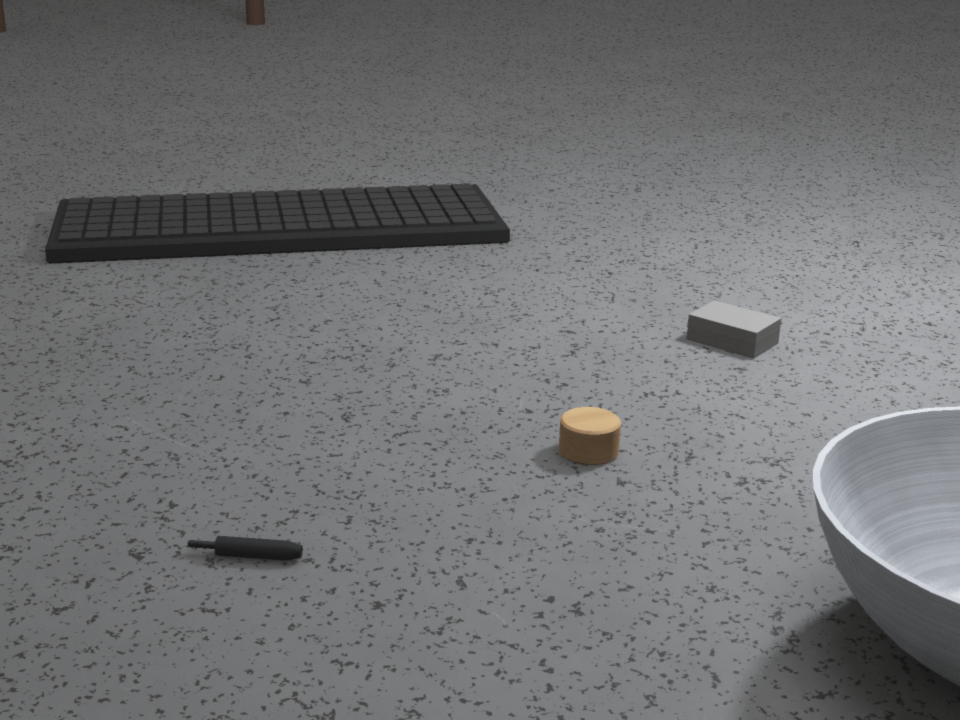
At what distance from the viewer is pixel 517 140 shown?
4.533 feet

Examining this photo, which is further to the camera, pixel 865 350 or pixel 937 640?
pixel 865 350

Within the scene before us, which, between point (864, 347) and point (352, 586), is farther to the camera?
point (864, 347)

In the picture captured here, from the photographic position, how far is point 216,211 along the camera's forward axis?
3.515ft

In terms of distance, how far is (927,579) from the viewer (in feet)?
1.971

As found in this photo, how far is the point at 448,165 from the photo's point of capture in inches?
50.51

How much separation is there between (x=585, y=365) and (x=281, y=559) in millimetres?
288

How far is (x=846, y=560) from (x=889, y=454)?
0.111 meters

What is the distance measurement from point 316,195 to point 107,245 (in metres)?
0.194

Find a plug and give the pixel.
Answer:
[251, 548]

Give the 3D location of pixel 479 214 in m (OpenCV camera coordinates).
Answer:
(0.000, -0.119, 1.078)

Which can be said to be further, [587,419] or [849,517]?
[587,419]

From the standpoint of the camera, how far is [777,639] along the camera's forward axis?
56.8 centimetres

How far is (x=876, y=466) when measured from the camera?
2.003ft

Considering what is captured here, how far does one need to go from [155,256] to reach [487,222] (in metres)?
0.262

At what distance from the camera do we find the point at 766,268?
101.9 centimetres

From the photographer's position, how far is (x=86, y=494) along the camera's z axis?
672mm

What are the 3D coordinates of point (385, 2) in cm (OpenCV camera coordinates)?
(-16.3, -61.8, 227.6)

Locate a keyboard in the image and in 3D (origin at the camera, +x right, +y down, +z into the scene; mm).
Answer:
(271, 222), at (-165, -109, 1046)
